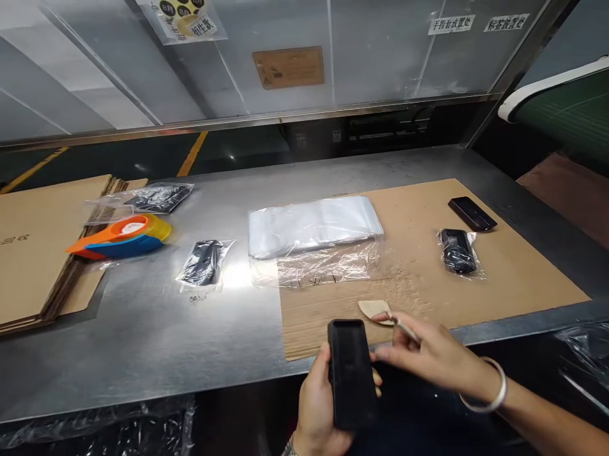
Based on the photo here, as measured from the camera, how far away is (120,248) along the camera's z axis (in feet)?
1.738

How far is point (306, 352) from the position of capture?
1.080 ft

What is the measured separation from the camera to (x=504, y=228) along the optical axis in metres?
0.403

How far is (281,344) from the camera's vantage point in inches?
13.76

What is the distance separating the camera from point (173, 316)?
42.3cm

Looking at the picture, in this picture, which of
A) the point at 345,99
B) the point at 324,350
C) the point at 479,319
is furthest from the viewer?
the point at 345,99

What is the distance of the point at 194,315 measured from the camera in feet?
1.364

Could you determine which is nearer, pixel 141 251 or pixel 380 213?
pixel 380 213

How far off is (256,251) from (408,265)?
32.8 cm

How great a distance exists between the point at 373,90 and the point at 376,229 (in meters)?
0.462

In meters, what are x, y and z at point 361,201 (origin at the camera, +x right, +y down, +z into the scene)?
(0.145, -0.089, 0.494)

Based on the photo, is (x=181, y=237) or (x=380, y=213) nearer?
(x=380, y=213)

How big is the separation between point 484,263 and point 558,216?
29.6 cm

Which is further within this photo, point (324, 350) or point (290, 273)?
point (290, 273)

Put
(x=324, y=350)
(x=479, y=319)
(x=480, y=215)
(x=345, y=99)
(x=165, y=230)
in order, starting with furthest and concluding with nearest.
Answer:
(x=165, y=230) > (x=345, y=99) > (x=480, y=215) > (x=479, y=319) > (x=324, y=350)

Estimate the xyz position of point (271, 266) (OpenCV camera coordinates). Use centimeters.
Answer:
(-6.8, 10.9, 44.9)

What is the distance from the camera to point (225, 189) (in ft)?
2.192

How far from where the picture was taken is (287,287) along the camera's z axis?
408 millimetres

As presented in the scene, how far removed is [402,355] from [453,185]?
559 millimetres

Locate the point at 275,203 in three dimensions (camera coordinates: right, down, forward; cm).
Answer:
(-7.8, -9.4, 58.8)

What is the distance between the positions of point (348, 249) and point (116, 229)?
0.551 metres

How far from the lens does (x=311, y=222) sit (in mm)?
462

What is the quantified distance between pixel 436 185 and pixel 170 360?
2.505 ft
